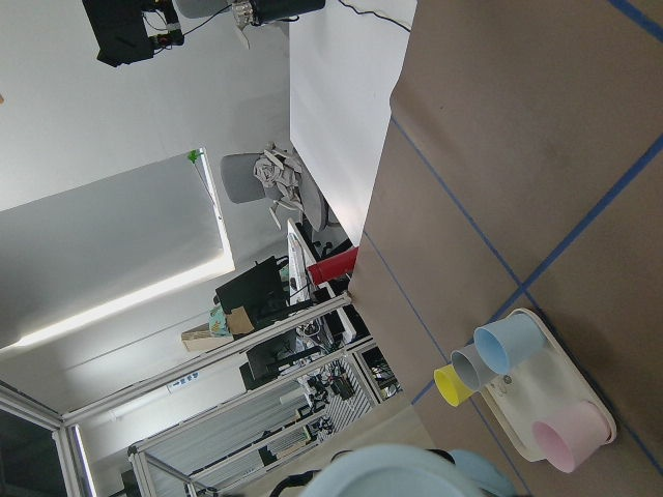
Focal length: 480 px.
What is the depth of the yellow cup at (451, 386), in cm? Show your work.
Actual size: about 7.6 cm
Endpoints: (438, 369), (463, 401)
Apparent size = sqrt((463 - 438)^2 + (401 - 369)^2) = 41 px
Depth = focal length * actual size / apparent size = 480 * 7.6 / 41 = 89.0 cm
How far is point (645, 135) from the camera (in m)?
0.471
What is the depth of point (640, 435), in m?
0.624
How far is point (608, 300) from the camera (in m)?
0.593
